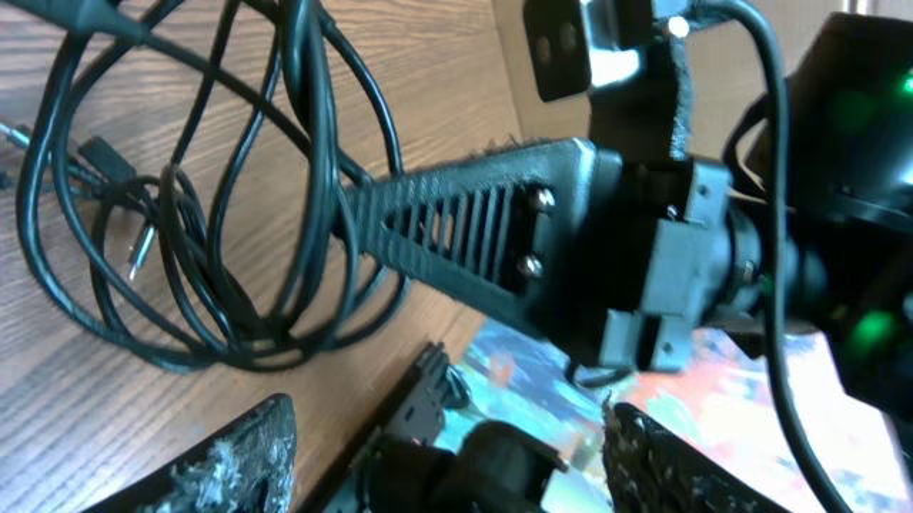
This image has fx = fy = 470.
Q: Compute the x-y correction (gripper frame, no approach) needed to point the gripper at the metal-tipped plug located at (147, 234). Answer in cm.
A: You'd move 17.8cm to the left and 3.2cm down.
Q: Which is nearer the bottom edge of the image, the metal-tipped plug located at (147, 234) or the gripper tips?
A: The gripper tips are closer to the bottom edge than the metal-tipped plug located at (147, 234).
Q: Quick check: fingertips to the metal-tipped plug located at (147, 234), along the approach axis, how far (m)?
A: About 0.171m, forward only.
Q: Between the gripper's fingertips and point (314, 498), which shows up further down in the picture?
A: In the picture, point (314, 498) appears further down.
